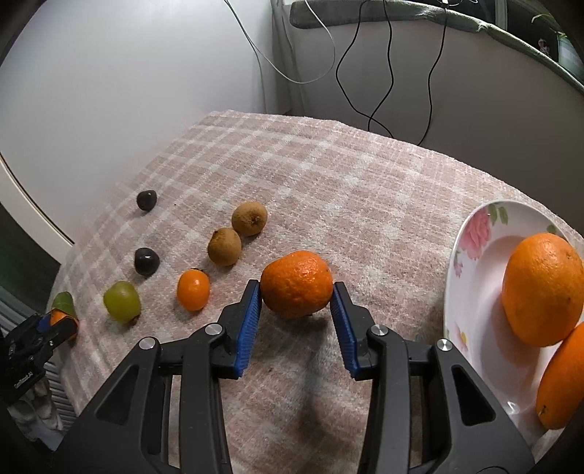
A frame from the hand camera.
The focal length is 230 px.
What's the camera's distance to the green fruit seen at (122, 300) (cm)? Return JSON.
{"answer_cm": 12.7}

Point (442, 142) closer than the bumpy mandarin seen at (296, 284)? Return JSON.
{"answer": false}

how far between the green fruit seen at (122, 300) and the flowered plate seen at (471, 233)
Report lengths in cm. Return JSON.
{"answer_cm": 24.7}

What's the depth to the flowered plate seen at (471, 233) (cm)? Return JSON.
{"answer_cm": 10.9}

